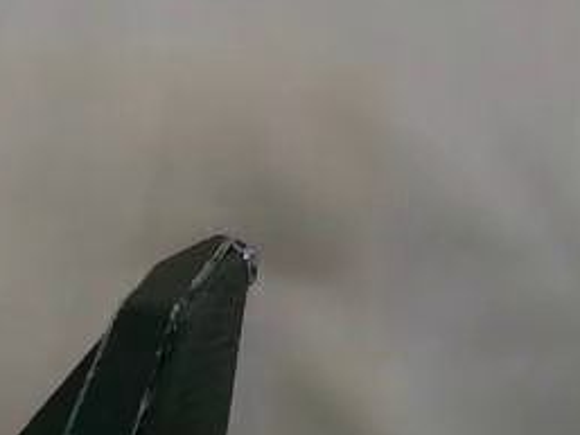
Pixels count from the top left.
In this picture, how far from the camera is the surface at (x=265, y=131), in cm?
Around 11.4 centimeters.
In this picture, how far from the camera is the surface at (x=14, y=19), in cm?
Around 12.1 centimeters.
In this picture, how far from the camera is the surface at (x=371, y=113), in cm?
Around 11.5 centimeters.
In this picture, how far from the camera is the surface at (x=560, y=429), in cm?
Around 10.8 centimeters.
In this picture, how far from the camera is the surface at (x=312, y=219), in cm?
Around 11.2 centimeters.
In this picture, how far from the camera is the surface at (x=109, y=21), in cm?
Around 12.0 centimeters.
